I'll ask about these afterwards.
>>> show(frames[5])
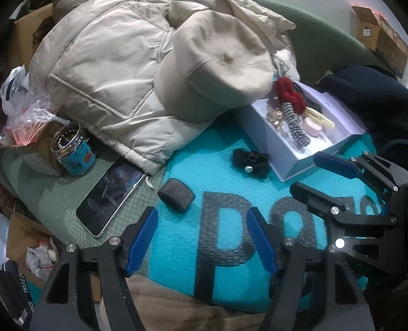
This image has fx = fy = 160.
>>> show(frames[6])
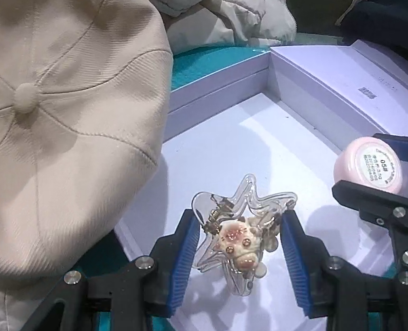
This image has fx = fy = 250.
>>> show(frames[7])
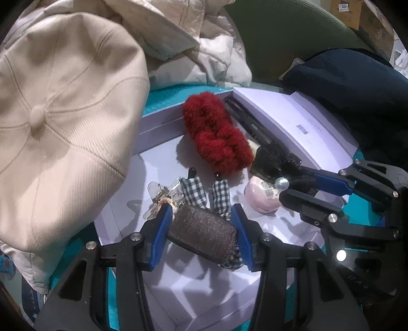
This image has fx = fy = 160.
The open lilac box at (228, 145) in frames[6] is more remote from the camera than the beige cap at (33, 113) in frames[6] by 12 centimetres.
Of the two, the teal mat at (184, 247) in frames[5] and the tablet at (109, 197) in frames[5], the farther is the tablet.
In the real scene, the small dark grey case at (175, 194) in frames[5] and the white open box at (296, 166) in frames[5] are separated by 18 centimetres, point to point.
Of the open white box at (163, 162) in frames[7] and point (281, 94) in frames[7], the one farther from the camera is point (281, 94) in frames[7].
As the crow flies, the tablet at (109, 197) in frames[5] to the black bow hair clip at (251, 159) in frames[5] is 23 centimetres.
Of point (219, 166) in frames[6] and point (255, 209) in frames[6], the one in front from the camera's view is point (255, 209) in frames[6].
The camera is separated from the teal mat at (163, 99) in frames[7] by 23 centimetres.
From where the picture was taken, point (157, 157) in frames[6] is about 14 centimetres away.
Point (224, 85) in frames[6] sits 25 centimetres from the camera.
